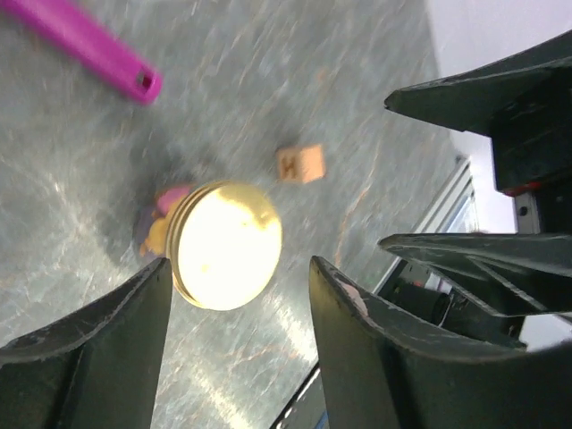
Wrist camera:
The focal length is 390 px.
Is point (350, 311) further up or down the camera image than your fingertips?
Down
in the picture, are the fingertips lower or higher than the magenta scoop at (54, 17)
Lower
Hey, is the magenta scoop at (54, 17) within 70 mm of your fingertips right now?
Nope
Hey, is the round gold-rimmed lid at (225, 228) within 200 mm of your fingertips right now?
Yep
